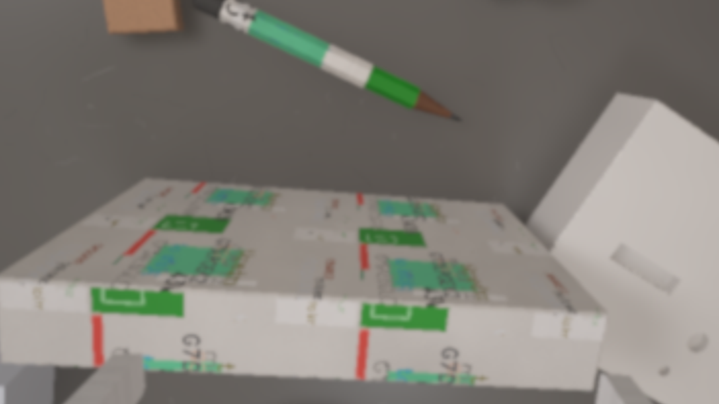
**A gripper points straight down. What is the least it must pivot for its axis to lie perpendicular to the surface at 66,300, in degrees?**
0°

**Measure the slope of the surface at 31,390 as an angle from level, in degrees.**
90°

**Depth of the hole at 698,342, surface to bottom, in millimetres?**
4 millimeters

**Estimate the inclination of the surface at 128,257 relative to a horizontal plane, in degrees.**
90°

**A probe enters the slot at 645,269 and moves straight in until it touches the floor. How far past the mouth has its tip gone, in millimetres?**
5 millimeters

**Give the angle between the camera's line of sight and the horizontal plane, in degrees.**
74°

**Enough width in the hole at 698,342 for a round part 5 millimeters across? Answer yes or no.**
yes

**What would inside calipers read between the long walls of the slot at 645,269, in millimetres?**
8 millimeters

